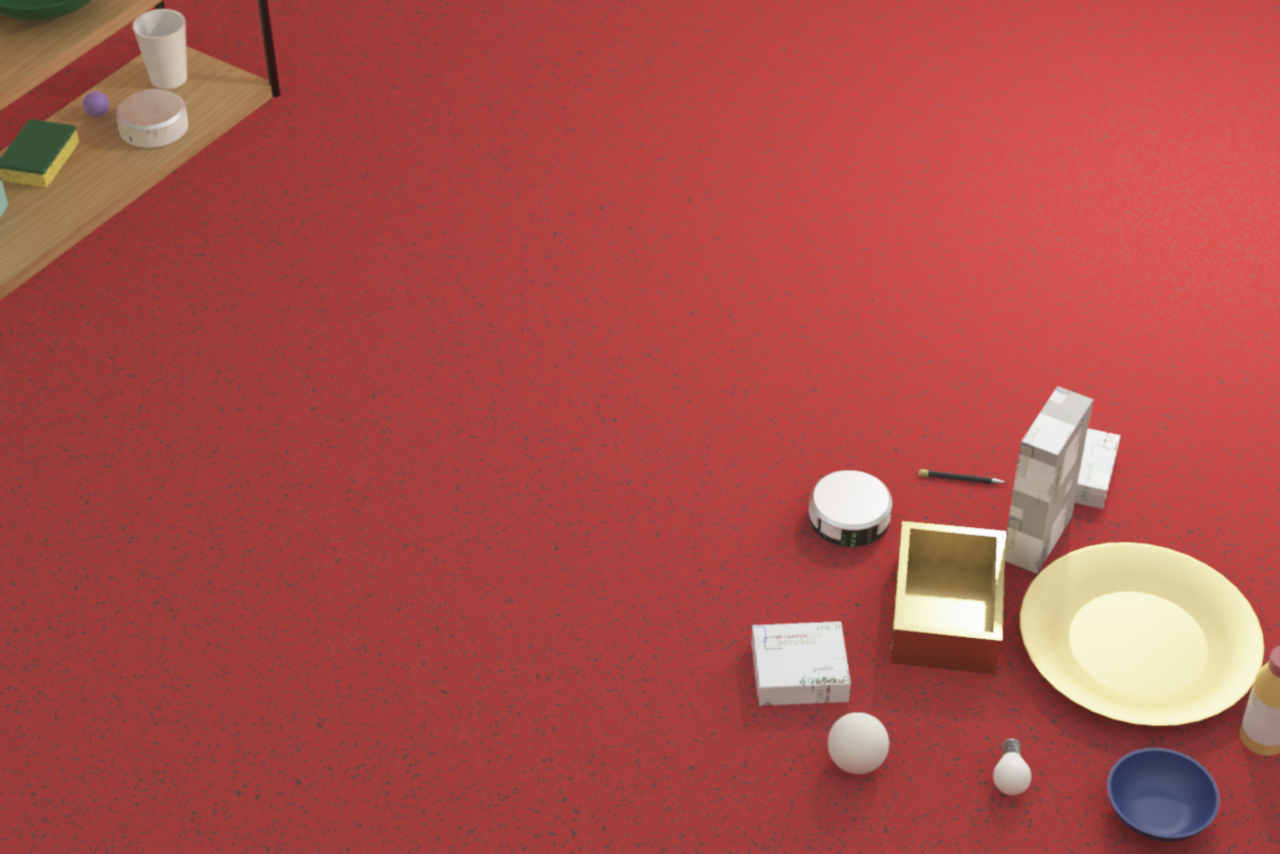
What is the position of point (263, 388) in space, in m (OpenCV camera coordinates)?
(-0.418, -0.043, 2.506)

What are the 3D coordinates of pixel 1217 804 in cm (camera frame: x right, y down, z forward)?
(52.6, 34.4, 205.5)

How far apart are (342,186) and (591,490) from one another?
0.610 meters

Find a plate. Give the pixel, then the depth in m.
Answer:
(1141, 634), 2.237 m

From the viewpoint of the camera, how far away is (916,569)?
2.303m

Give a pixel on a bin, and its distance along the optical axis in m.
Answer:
(949, 598), 2.274 m

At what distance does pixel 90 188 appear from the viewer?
2738mm

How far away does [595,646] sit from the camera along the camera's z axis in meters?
2.234

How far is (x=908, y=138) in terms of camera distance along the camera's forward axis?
283.5cm

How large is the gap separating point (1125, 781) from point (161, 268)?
4.160 ft

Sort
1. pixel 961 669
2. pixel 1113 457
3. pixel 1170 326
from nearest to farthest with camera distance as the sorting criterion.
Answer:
pixel 961 669, pixel 1113 457, pixel 1170 326

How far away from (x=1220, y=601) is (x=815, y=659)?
0.419m

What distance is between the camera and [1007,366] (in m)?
2.528

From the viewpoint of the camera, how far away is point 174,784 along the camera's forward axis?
2.114m

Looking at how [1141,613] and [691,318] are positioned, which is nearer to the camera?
[1141,613]

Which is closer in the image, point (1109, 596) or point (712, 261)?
point (1109, 596)

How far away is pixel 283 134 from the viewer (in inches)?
112.00

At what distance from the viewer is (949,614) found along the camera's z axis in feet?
7.410

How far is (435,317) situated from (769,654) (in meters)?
0.642
